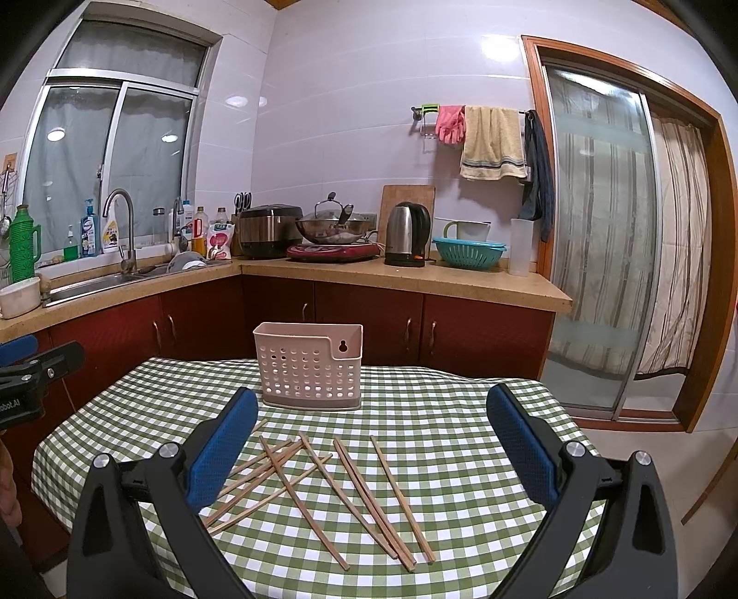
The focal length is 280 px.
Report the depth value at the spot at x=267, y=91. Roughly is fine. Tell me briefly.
Along the camera's viewing axis, the spot at x=267, y=91 is 1.42 m out.
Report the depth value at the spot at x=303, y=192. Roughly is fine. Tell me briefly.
Along the camera's viewing axis, the spot at x=303, y=192 is 1.49 m out.
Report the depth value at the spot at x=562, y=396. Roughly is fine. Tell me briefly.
Along the camera's viewing axis, the spot at x=562, y=396 is 1.38 m out.
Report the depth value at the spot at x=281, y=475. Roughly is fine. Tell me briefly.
Along the camera's viewing axis, the spot at x=281, y=475 is 0.32 m out.
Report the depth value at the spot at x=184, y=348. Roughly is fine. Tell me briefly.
Along the camera's viewing axis, the spot at x=184, y=348 is 0.82 m out.
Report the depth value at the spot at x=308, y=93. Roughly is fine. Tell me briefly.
Along the camera's viewing axis, the spot at x=308, y=93 is 1.32 m out.
